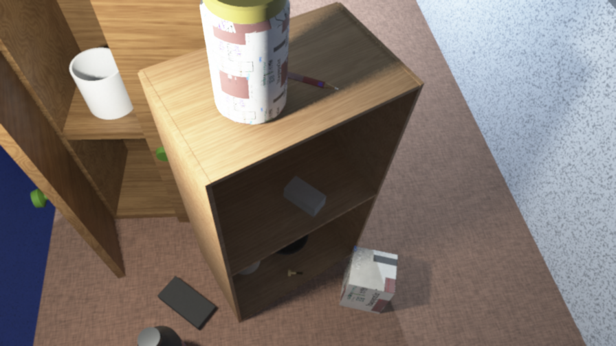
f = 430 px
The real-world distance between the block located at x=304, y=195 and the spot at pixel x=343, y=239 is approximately 0.281 m.
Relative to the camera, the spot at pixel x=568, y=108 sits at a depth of 0.801 m.
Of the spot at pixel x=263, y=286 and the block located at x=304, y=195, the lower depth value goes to the block located at x=304, y=195.
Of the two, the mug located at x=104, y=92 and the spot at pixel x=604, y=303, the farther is the spot at pixel x=604, y=303.
